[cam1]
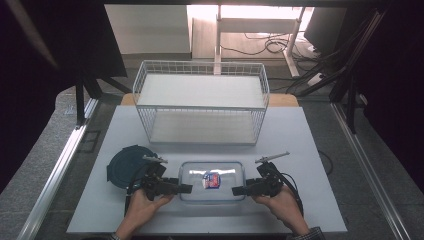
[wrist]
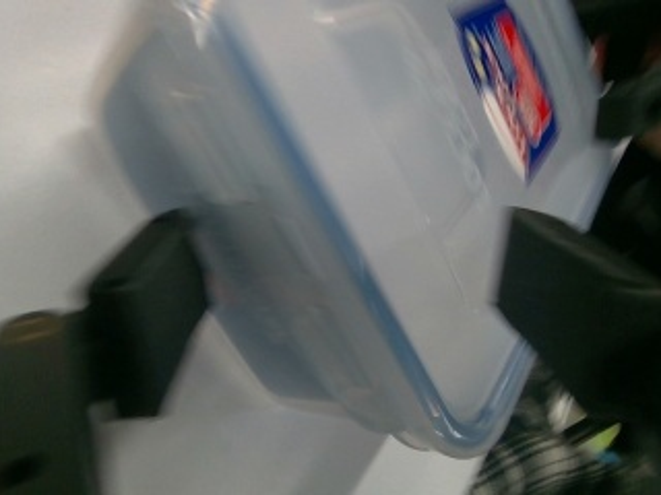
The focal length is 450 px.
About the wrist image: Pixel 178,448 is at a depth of 11.9 centimetres.
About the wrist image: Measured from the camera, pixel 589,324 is 7.9 centimetres away.
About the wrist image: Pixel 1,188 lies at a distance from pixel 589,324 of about 13.5 centimetres.
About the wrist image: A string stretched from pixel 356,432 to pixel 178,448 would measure 6.3 centimetres.
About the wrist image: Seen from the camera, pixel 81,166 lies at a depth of 12.5 centimetres.
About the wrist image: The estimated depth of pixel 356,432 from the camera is 15.6 centimetres.
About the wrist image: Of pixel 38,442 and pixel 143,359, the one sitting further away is pixel 143,359.
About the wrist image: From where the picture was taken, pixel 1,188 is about 11.1 centimetres away.
